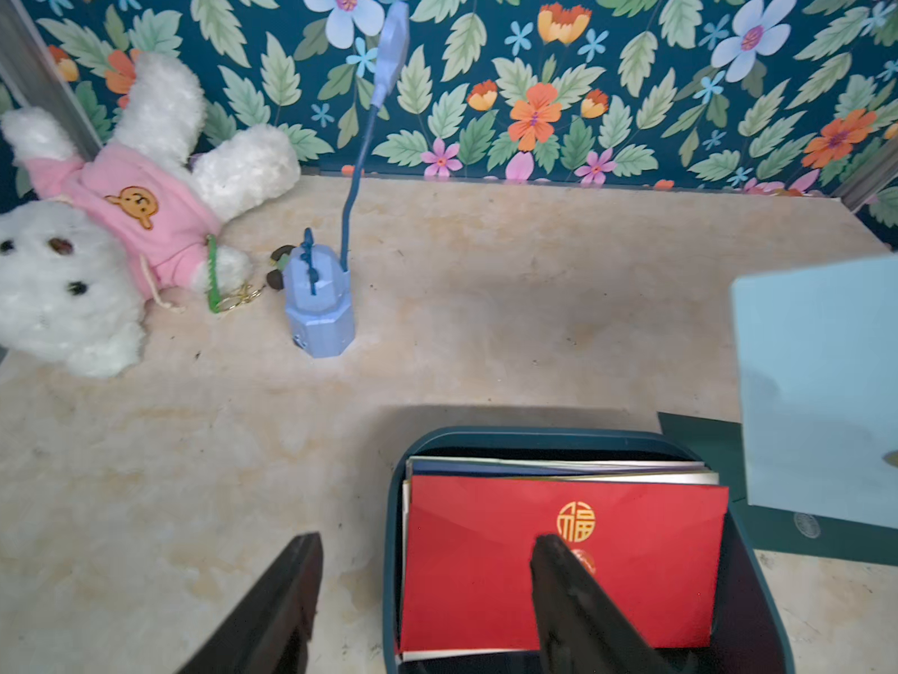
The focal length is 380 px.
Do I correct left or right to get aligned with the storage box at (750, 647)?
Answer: right
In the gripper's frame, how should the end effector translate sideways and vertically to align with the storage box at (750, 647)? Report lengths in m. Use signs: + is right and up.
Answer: [0.183, -0.158]
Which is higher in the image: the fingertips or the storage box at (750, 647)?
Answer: the fingertips
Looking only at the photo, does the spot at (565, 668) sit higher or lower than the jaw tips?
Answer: lower
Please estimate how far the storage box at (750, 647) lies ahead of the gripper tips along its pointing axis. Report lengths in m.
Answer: 0.055
